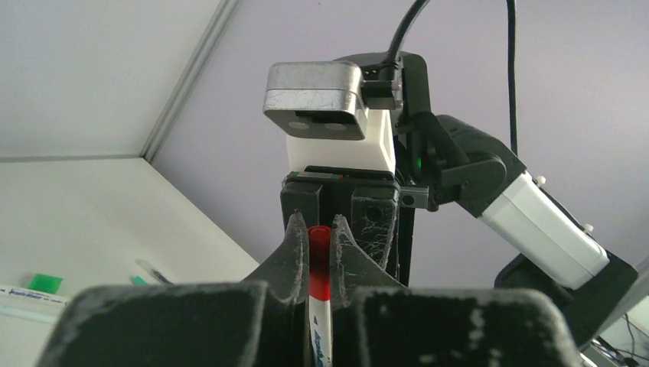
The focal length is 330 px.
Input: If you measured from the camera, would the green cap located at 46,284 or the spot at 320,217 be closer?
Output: spot at 320,217
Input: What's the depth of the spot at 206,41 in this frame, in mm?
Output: 790
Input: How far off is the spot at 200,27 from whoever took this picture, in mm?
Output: 764
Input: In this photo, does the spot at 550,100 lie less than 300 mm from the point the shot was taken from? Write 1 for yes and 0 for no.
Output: 0
